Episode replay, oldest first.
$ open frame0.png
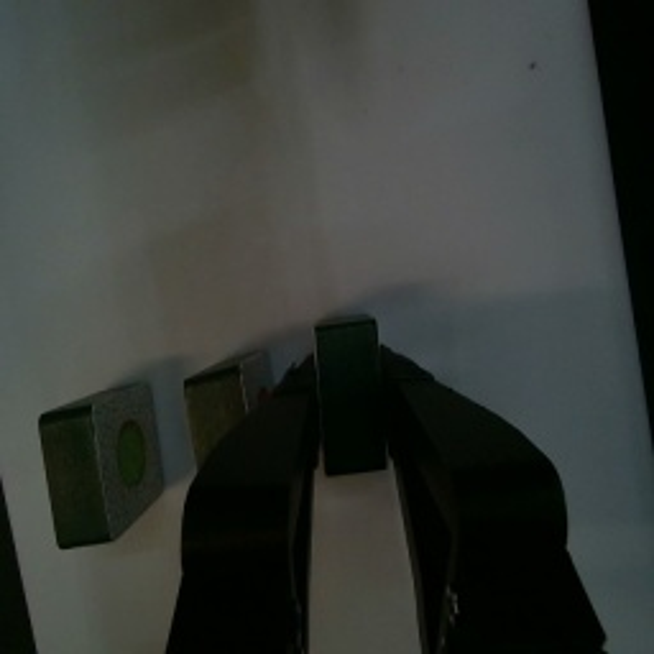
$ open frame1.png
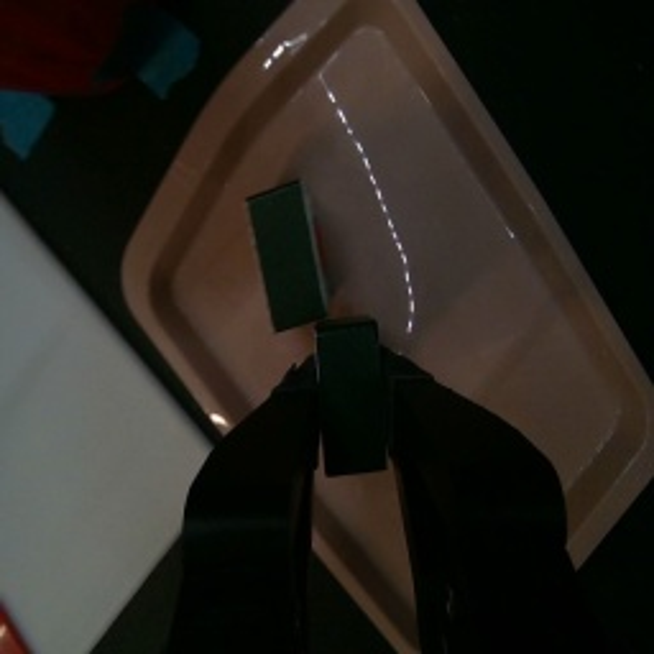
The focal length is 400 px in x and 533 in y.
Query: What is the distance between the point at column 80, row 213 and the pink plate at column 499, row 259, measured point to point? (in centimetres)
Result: ~18.8 centimeters
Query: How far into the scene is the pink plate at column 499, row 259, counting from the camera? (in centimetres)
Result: ~17.8 centimeters
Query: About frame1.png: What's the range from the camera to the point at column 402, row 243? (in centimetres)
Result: ~17.8 centimeters
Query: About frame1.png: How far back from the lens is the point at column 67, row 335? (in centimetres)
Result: ~18.5 centimeters
